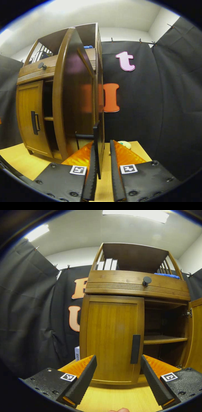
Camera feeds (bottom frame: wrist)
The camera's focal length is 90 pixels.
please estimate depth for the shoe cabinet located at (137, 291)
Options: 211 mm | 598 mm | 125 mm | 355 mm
355 mm
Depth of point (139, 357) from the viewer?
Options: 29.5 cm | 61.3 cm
29.5 cm
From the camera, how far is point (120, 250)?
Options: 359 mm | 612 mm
612 mm
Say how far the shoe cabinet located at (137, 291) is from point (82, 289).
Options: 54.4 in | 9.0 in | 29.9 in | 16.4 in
29.9 in
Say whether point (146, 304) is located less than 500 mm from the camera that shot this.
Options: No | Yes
Yes
